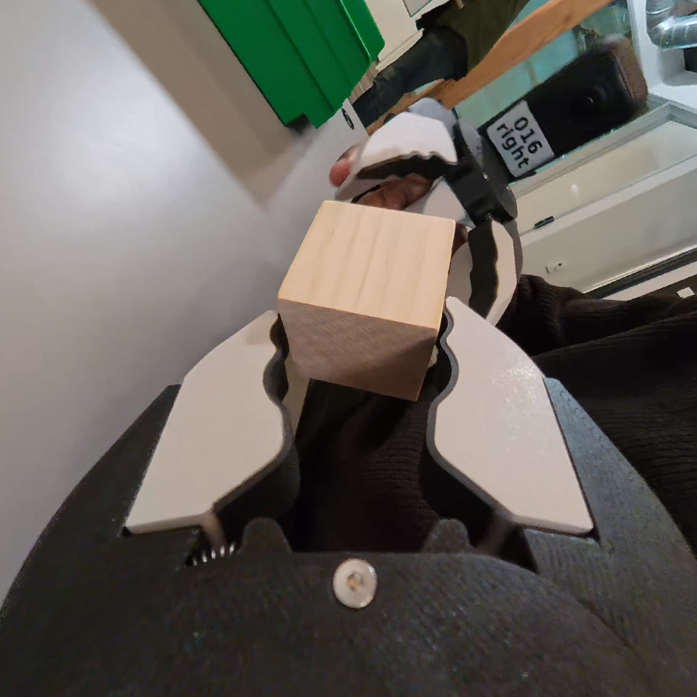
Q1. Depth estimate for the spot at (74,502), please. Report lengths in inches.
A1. 2.7 in

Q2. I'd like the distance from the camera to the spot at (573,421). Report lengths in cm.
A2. 7.8 cm

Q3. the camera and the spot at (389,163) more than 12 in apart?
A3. no

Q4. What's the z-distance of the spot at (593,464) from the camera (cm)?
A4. 6.9 cm

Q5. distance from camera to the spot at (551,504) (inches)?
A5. 2.5 in

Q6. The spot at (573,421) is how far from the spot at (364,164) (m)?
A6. 0.122 m

